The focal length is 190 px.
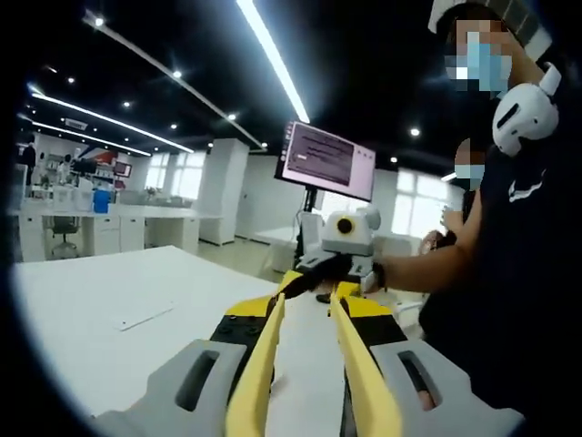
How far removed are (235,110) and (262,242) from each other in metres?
3.303

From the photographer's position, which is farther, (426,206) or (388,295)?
(426,206)

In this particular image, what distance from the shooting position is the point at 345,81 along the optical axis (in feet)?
7.115

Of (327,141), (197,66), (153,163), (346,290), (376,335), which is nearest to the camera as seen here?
(376,335)

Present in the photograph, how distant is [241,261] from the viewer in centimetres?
328.9

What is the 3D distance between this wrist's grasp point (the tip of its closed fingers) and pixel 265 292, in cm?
77.3

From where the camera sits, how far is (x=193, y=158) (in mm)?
5063

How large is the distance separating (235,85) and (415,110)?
9.663ft

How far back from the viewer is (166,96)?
8.216 feet

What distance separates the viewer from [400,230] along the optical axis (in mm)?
4370

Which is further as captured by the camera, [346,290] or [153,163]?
[153,163]

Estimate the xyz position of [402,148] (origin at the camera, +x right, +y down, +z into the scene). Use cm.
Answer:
(219.7, -151.4, 379.3)

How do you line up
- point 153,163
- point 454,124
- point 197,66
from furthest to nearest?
point 153,163, point 454,124, point 197,66

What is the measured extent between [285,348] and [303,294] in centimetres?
41.1

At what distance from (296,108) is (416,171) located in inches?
150.03

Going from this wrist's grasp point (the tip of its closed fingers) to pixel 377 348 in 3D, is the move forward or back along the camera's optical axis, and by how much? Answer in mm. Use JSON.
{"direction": "back", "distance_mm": 67}

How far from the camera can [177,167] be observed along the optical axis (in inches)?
196.53

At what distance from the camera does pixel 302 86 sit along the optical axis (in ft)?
7.915

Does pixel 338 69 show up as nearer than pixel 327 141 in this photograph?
No

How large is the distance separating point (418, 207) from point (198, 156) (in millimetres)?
6443

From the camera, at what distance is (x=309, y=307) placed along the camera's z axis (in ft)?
2.451

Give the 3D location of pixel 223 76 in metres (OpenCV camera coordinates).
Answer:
(-1.276, -2.142, 2.197)

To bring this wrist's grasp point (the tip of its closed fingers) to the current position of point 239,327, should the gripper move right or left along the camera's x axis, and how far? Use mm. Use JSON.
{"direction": "left", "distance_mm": 27}

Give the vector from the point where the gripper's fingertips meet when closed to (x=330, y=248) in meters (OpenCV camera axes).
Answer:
(0.040, 0.000, 0.165)

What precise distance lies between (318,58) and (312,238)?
2.175 meters

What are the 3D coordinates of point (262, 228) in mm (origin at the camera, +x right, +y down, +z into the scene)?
(-1116, 344, 4865)

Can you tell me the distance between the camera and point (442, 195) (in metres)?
4.265
